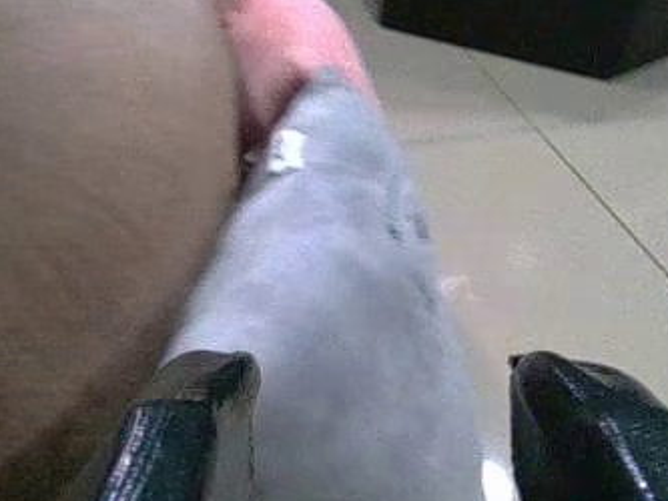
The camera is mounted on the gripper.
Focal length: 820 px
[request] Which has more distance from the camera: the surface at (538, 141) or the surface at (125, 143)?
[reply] The surface at (538, 141).
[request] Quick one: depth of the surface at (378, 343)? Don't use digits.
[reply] Fourteen inches.
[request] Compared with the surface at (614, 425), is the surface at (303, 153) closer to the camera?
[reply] No.
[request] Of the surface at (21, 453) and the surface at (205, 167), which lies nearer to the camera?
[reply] The surface at (21, 453).
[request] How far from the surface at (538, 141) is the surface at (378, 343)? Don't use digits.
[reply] Twenty-nine inches.
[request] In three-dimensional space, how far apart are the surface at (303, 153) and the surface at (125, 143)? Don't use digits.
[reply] Three inches.
